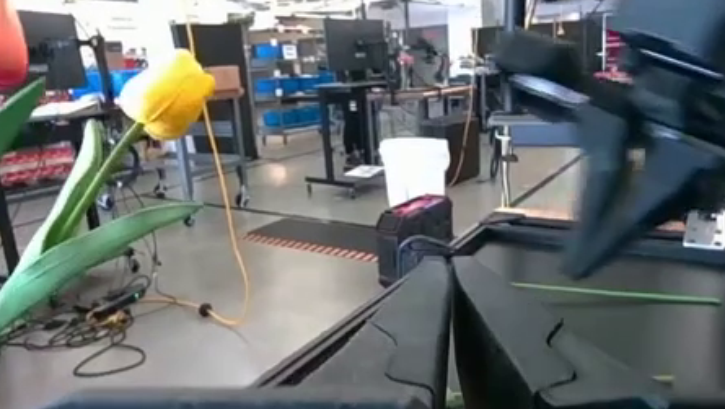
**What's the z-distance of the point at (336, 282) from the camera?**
Approx. 2.80 m

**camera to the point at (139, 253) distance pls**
Approx. 3.45 m

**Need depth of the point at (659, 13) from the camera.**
Approx. 0.19 m

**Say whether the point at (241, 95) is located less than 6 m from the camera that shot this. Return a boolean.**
True

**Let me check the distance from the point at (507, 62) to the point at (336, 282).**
Approx. 2.58 m

